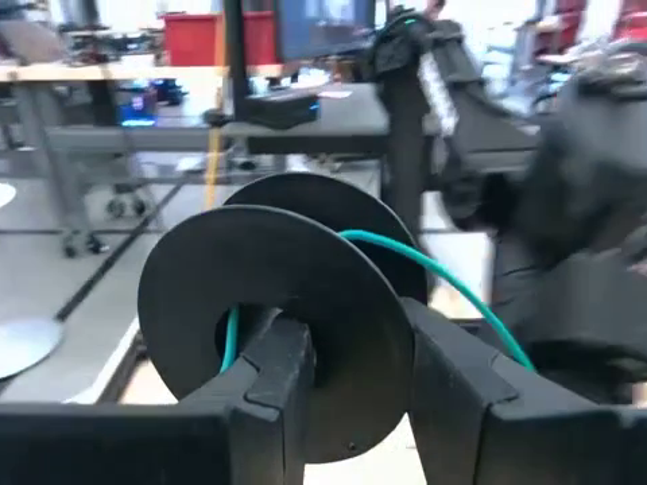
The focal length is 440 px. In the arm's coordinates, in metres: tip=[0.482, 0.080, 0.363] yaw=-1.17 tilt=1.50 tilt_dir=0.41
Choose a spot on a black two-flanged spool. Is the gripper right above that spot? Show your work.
Black two-flanged spool: at (281, 303)
Spot straight below the gripper: (352, 322)
Gap right in the picture ≈ -0.016 m
Gap up in the picture ≈ -0.016 m (measured parallel to the ground, though from here the point appears above the landing spot)
Picture right, in the arm's axes = (cos(yaw), sin(yaw)) = (cos(-1.17), sin(-1.17)) = (0.390, -0.921)
Picture up, in the arm's axes = (-sin(yaw), cos(yaw)) = (0.921, 0.390)
Move = gap right × picture right + gap up × picture up = -0.016 × (0.390, -0.921) + (-0.016) × (0.921, 0.390) = (-0.021, 0.008) m
Goal = tip + move = (0.482, 0.080) + (-0.021, 0.008) = (0.461, 0.088) m
Length of the move = √((-0.021)² + 0.008²) = 0.022 m
Lined up (within 0.02 m)? 0.022 ≥ 0.02, so no
